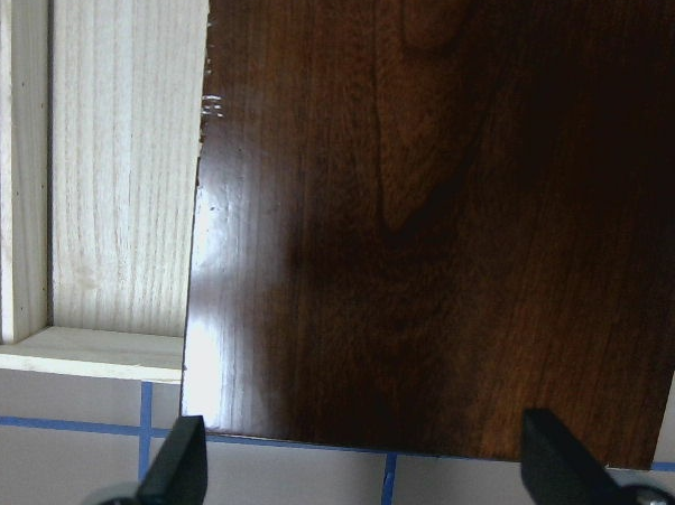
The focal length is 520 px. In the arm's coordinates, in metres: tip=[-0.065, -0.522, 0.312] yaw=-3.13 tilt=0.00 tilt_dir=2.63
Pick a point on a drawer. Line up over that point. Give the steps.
Drawer: at (116, 157)
Spot straight below the gripper: (344, 324)
Offset right in the image: about -0.145 m
Offset up in the image: about 0.092 m
Image right, in the arm's axes = (cos(yaw), sin(yaw)) = (cos(-3.13), sin(-3.13)) = (-1.000, -0.012)
Image up, in the arm's axes = (-sin(yaw), cos(yaw)) = (0.012, -1.000)
Move = offset right * image right + offset up * image up = -0.145 * (-1.000, -0.012) + 0.092 * (0.012, -1.000) = (0.146, -0.090) m
New position = tip + move = (-0.065, -0.522) + (0.146, -0.090) = (0.081, -0.612) m
Distance to move = sqrt(0.146^2 + (-0.090)^2) = 0.172 m
Lined up before moving (within 0.02 m)? 0.172 >= 0.02, so no
